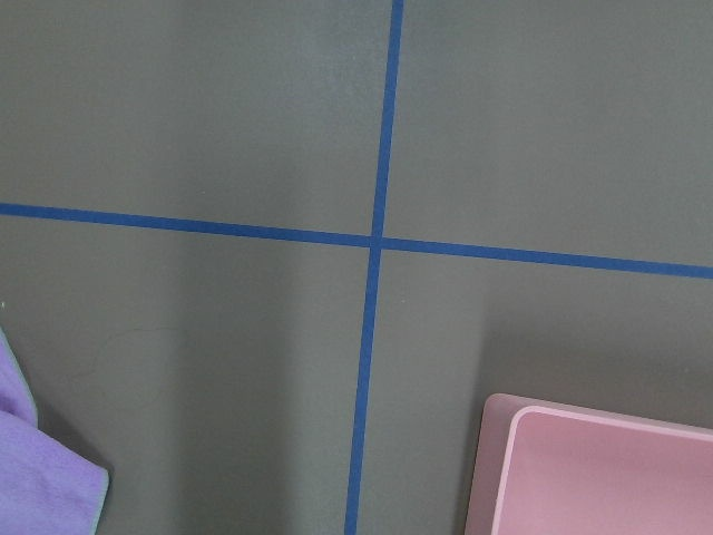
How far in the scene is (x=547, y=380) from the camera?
1.440ft

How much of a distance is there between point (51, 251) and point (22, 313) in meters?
0.06

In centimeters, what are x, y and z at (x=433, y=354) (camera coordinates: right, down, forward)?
(6.5, 7.6, 44.0)

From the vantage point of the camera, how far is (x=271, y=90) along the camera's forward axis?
0.45 metres

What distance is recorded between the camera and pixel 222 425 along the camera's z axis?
1.423 feet

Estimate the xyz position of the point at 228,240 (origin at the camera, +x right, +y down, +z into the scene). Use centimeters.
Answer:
(-11.1, -2.2, 44.4)

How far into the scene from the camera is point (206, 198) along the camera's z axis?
1.463 ft

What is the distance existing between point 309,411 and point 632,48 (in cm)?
42.8

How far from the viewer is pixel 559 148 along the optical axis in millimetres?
453

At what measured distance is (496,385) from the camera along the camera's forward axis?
438 mm

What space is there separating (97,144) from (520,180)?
0.37 m

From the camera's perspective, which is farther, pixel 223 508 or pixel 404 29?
pixel 404 29

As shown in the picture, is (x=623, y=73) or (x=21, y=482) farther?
(x=623, y=73)

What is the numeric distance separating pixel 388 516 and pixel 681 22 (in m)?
0.51

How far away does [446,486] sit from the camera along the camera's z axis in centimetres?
43.2

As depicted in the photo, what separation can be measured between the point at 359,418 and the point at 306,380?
0.179 feet

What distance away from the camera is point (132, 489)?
43.2cm

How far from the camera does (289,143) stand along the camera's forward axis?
1.477ft

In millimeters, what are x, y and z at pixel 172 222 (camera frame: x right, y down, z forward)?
(-160, -37, 444)

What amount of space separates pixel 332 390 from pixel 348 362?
2.7 cm
